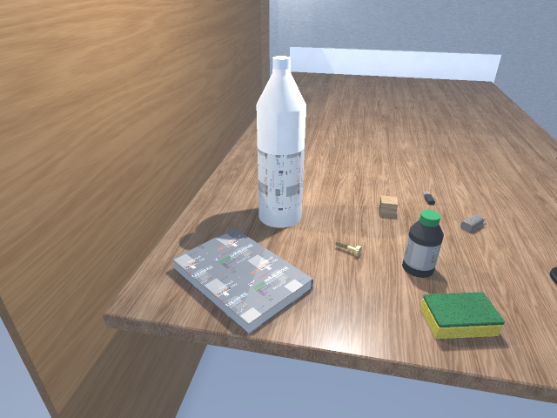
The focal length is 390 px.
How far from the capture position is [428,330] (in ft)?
1.83

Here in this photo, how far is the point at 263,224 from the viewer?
78.9 cm

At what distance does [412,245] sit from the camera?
2.090 feet

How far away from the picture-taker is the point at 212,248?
0.68 m

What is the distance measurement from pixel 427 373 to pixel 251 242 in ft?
1.12

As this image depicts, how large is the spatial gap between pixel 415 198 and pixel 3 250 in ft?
2.56

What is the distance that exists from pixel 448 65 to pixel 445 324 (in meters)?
1.64

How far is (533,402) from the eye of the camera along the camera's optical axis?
1.40 m

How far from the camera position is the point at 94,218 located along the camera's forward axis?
0.80 metres

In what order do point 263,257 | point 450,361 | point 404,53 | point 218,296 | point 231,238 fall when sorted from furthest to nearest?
1. point 404,53
2. point 231,238
3. point 263,257
4. point 218,296
5. point 450,361

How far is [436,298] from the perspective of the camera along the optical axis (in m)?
0.57

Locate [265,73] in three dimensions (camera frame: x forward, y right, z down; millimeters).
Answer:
(2780, -95, -957)

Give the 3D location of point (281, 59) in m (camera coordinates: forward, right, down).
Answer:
(0.642, 0.005, -0.244)

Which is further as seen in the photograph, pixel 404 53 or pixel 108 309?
pixel 404 53

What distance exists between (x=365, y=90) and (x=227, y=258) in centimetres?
126.7

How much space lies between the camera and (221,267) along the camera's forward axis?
63.9cm

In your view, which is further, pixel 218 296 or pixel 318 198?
pixel 318 198
